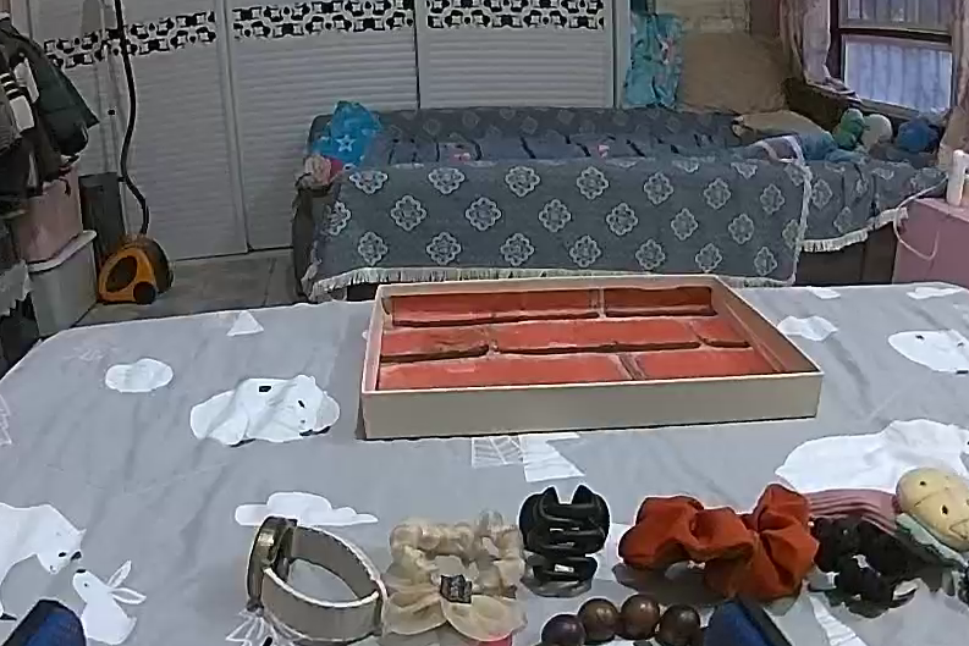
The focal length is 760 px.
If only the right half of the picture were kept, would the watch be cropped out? Yes
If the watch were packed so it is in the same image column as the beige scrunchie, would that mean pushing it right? Yes
